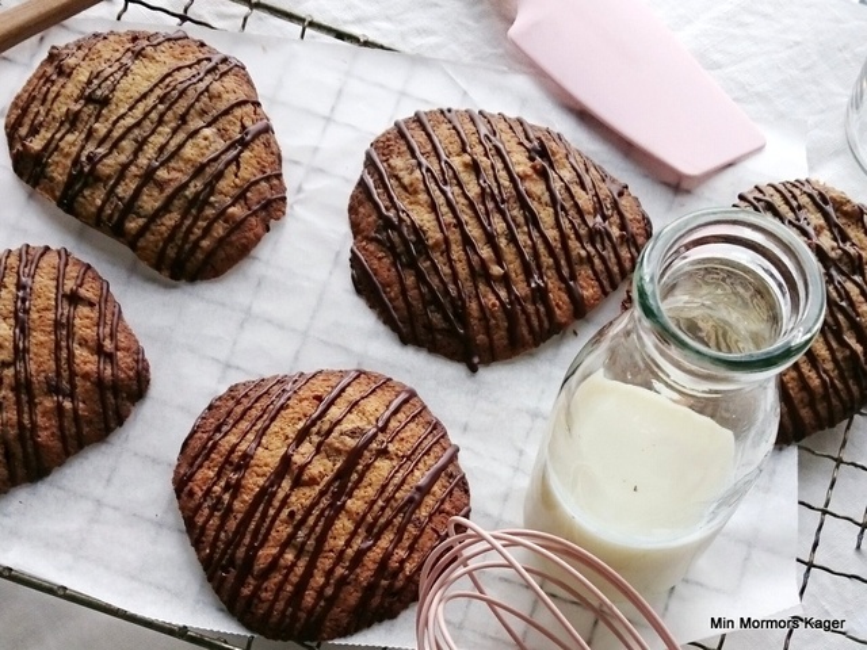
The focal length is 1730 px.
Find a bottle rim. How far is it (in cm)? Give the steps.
Pixel: (747, 232)
Edges: (642, 251), (822, 321)
Apparent size = √((822 - 642)² + (321 - 251)²) = 193 px
Actual size ≈ 4.4 cm
Distance = focal length · actual size / apparent size = 1730 · 4.4 / 193 = 39.4 cm
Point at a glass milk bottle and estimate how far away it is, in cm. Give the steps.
Pixel: (676, 396)
Edges: (595, 553), (768, 217)
Apparent size = √((768 - 595)² + (553 - 217)²) = 378 px
Actual size ≈ 9.2 cm
Distance = focal length · actual size / apparent size = 1730 · 9.2 / 378 = 42.1 cm
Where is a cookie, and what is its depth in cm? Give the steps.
Pixel: (487, 234)
Edges: (351, 224), (641, 245)
Apparent size = √((641 - 351)² + (245 - 224)²) = 291 px
Actual size ≈ 8.6 cm
Distance = focal length · actual size / apparent size = 1730 · 8.6 / 291 = 51.1 cm
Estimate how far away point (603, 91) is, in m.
0.533
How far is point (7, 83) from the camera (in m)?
0.528
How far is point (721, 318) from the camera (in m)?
0.422
